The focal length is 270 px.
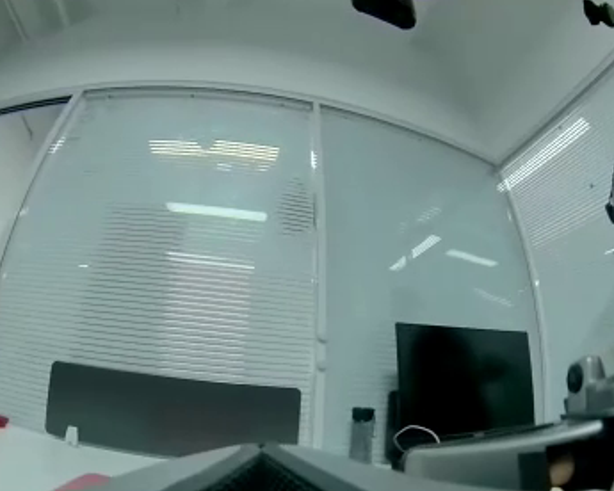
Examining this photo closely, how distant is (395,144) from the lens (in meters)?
1.454

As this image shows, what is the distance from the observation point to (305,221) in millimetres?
1051

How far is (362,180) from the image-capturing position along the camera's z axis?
1.240 meters

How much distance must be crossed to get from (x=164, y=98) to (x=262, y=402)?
144.8 cm

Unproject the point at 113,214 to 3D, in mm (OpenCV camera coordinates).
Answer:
(-696, -150, 846)

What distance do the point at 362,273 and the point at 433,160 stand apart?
90.5 cm

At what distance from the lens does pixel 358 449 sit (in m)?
0.655

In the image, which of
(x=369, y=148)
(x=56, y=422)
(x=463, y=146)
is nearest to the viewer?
(x=56, y=422)

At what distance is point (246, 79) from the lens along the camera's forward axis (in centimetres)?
137.8

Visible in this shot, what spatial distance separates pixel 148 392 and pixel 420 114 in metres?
2.034

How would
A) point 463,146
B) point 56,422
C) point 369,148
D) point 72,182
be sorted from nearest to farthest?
point 56,422 → point 72,182 → point 369,148 → point 463,146

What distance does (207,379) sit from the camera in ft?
2.228

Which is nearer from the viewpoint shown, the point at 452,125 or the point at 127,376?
the point at 127,376

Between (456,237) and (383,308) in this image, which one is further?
(456,237)

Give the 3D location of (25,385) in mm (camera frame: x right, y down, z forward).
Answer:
(-876, 386, 476)

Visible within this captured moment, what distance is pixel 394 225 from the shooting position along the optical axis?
117.1 cm

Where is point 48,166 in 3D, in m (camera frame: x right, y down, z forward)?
(-1.077, -0.426, 0.867)

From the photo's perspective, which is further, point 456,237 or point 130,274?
point 456,237

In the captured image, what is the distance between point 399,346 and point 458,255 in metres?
0.668

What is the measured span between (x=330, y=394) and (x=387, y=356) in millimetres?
252

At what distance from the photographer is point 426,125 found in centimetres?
164.9

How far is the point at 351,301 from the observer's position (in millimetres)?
942

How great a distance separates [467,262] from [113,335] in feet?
4.840
